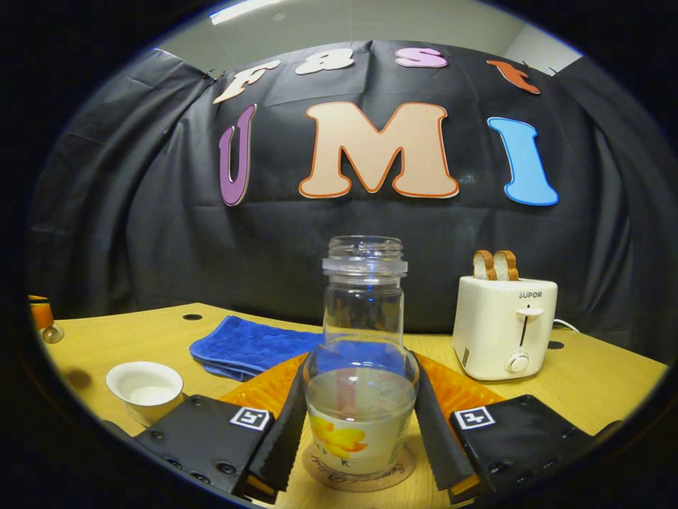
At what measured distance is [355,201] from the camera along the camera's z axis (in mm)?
459

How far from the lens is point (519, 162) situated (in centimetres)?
32.9

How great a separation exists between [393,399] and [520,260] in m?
0.504

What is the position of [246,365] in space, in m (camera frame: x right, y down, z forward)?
(-0.131, 0.162, 0.228)

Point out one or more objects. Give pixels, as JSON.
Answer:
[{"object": "water bottle", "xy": [361, 367]}, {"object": "round coaster", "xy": [360, 475]}]

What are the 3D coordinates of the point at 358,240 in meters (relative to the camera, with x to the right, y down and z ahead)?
(0.009, -0.008, 0.103)

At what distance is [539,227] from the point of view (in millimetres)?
337

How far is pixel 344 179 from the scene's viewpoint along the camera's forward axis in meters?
0.455

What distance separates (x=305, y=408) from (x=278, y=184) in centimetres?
52.3

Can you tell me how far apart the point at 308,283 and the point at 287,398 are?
1.441 feet

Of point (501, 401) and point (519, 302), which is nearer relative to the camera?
point (501, 401)

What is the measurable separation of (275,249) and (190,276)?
14.95 inches

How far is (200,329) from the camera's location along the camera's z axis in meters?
0.403

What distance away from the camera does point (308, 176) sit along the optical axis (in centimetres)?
47.4

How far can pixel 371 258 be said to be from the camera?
99 mm

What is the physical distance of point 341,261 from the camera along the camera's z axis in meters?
0.102

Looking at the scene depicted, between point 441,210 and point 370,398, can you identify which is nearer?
point 370,398

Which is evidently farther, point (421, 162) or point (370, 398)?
point (421, 162)
